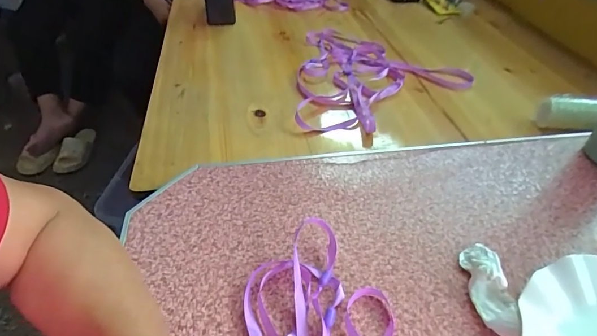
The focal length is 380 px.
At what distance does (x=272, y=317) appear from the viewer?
0.318 metres

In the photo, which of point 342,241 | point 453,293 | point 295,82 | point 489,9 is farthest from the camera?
point 489,9

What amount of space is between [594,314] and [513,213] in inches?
4.83

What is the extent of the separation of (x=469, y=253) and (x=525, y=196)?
125mm

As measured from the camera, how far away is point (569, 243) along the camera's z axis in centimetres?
38.3

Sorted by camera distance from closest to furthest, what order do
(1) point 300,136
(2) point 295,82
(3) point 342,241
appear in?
(3) point 342,241, (1) point 300,136, (2) point 295,82

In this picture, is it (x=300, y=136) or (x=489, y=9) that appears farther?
(x=489, y=9)

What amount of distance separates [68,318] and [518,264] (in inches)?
15.14

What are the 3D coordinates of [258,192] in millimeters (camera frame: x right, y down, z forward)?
(-45, 28, 428)

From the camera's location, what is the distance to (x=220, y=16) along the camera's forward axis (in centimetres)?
85.4

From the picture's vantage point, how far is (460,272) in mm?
356

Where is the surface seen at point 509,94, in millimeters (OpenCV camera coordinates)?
(388, -136, 694)

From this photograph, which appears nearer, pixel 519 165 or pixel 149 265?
pixel 149 265

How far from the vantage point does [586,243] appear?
382 mm

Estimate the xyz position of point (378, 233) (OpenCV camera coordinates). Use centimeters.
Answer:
(8.2, 6.7, 38.8)

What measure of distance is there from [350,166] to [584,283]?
25.0cm

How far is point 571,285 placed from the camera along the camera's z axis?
32.8cm

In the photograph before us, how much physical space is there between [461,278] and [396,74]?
1.331 ft

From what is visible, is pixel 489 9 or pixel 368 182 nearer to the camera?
pixel 368 182

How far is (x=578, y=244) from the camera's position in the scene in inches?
15.04

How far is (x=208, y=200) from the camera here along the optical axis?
1.370 ft

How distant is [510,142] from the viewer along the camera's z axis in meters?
0.504
